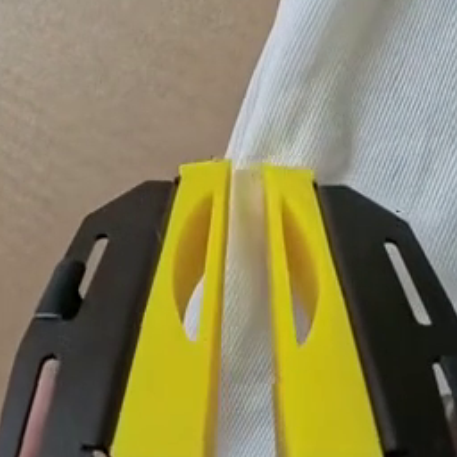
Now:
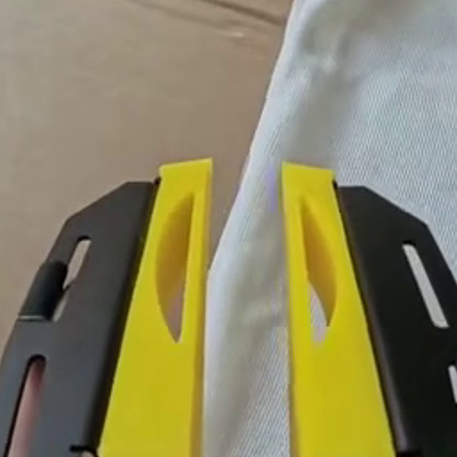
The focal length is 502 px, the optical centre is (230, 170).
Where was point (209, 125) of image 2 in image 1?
out of view
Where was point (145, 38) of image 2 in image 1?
out of view
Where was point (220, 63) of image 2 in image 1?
out of view
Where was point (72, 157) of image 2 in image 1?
out of view
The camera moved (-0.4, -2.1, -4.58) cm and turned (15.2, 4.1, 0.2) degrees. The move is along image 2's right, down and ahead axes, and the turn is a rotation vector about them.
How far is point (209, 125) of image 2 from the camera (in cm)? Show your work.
Same point in image 1: out of view, so can't triangulate
Estimated depth ≈ 35.3 cm
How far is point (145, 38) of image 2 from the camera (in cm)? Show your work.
Same point in image 1: out of view, so can't triangulate
Estimated depth ≈ 39.1 cm
